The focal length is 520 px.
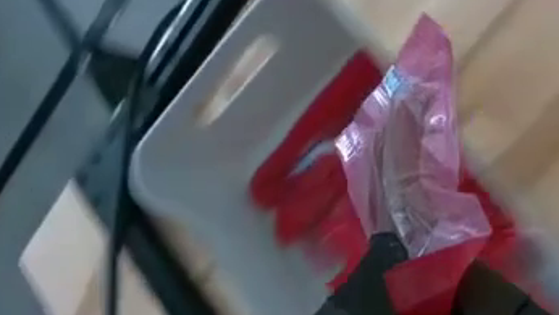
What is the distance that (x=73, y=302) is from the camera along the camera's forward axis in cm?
42.3

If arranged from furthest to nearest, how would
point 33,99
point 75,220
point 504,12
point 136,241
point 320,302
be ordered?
point 33,99
point 75,220
point 136,241
point 320,302
point 504,12

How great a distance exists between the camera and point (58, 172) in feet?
5.86

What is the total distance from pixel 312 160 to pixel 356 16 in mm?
85

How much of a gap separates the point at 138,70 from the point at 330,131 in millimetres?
143

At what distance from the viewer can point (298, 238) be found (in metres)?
0.30

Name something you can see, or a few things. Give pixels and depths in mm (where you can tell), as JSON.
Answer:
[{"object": "white bin", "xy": [223, 176], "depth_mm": 302}, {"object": "red candy packet", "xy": [399, 168]}]

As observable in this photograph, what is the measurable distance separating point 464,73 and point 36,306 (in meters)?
1.87

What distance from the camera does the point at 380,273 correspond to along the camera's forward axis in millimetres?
84

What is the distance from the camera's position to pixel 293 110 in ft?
1.00

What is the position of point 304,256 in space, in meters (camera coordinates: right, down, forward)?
(0.015, 0.057, 0.303)

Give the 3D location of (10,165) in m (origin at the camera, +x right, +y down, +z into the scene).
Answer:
(-0.895, 0.029, 1.934)

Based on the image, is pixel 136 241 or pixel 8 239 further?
pixel 8 239

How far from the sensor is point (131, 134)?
0.36 meters

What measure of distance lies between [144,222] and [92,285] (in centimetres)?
8.2

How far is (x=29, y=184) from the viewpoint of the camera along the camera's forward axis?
1.87 metres

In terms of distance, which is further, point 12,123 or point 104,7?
point 12,123

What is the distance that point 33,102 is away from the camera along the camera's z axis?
188.0 centimetres
